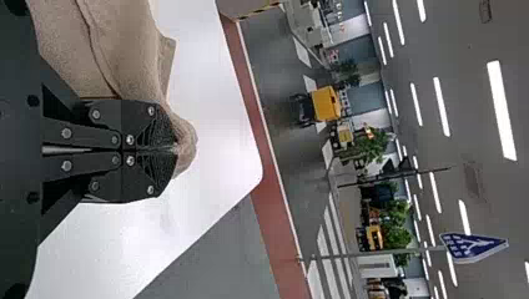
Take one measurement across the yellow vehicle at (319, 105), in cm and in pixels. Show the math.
Physical size ≈ 76.0 cm
Opposite edges: (298, 112), (340, 100)
Size in pixels = √((340 - 298)² + (112 - 100)²) = 44 px
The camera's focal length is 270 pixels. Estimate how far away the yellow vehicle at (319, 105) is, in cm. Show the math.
Distance from the camera = focal length · physical size / size in pixels = 270 · 76.0 / 44 = 466.4 cm
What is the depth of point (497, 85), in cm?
323.4
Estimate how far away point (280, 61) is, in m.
4.608
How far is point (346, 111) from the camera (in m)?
13.218
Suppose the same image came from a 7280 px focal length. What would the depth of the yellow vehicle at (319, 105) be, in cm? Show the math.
Distance from the camera = focal length · physical size / size in pixels = 7280 · 76.0 / 44 = 12574.5 cm
